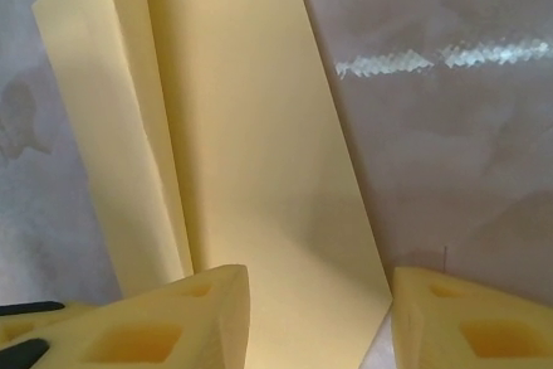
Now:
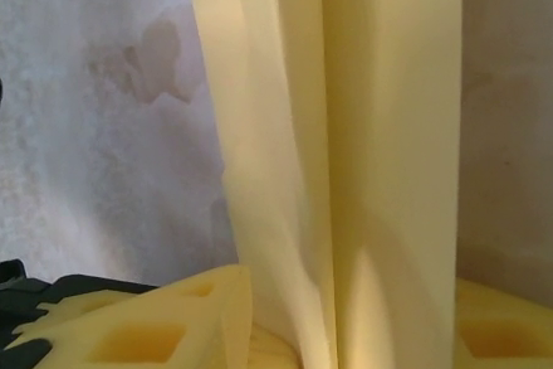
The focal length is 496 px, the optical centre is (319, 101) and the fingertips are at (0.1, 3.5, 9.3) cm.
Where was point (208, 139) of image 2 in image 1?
[70, 181]
